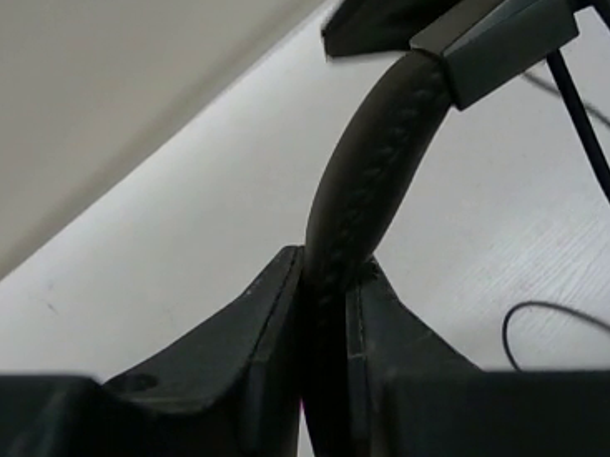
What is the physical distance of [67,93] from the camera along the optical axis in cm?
60.7

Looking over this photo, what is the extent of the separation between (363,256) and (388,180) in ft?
0.049

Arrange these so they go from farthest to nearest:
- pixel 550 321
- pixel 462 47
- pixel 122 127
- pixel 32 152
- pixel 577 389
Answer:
pixel 122 127, pixel 32 152, pixel 550 321, pixel 462 47, pixel 577 389

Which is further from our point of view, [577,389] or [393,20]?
[393,20]

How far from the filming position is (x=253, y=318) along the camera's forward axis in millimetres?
103

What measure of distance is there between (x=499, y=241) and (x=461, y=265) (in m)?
0.040

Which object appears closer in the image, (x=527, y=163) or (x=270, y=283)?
(x=270, y=283)

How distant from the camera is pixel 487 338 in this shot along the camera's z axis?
0.529 metres

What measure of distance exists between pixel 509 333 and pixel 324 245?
1.473ft

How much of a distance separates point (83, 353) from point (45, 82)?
0.248m

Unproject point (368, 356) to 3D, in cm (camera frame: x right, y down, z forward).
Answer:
(0.8, 1.7, 8.6)

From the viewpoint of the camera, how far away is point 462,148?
0.605 metres

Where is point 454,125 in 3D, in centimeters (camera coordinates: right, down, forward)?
(14.6, -10.0, 61.8)

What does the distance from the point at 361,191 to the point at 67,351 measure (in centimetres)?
57.7

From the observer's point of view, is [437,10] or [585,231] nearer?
[437,10]

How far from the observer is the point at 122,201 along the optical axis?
2.248 ft

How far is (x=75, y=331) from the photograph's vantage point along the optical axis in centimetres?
63.6

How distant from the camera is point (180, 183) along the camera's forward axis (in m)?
0.675

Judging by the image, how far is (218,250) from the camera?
63.2cm

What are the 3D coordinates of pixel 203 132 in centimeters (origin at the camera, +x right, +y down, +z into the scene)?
(-10.6, -10.3, 69.6)

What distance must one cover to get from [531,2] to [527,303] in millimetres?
458

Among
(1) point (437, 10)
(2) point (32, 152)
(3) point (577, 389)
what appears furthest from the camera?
(2) point (32, 152)

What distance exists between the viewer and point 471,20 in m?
0.112
